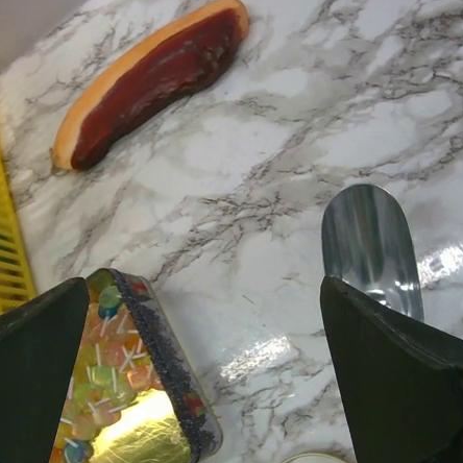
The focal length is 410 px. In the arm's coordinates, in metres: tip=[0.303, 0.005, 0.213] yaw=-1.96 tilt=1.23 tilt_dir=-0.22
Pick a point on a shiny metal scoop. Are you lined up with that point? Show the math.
Shiny metal scoop: at (367, 244)
Going straight down, the gripper lands at: (315, 329)
Offset right in the image ≈ 0.047 m
Offset up in the image ≈ 0.056 m
Image right, in the arm's axes = (cos(yaw), sin(yaw)) = (cos(-1.96), sin(-1.96)) = (-0.379, -0.925)
Image up, in the arm's axes = (-sin(yaw), cos(yaw)) = (0.925, -0.379)
Move = offset right * image right + offset up * image up = 0.047 * (-0.379, -0.925) + 0.056 * (0.925, -0.379) = (0.034, -0.065) m
New position = tip + move = (0.303, 0.005) + (0.034, -0.065) = (0.337, -0.060) m
Distance to move = sqrt(0.034^2 + (-0.065)^2) = 0.073 m
Lined up (within 0.02 m)? 0.073 >= 0.02, so no
